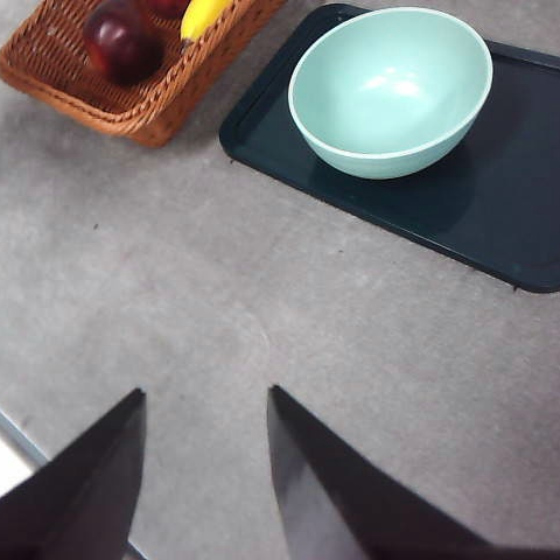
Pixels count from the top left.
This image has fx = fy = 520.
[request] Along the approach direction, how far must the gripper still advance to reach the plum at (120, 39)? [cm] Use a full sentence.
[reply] The remaining forward travel before the fingers are even with the plum at (120, 39) is 38 centimeters.
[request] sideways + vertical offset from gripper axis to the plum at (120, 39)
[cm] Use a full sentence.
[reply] To line the gripper up with the plum at (120, 39) in its own frame, it should move 7 centimeters left and 10 centimeters up.
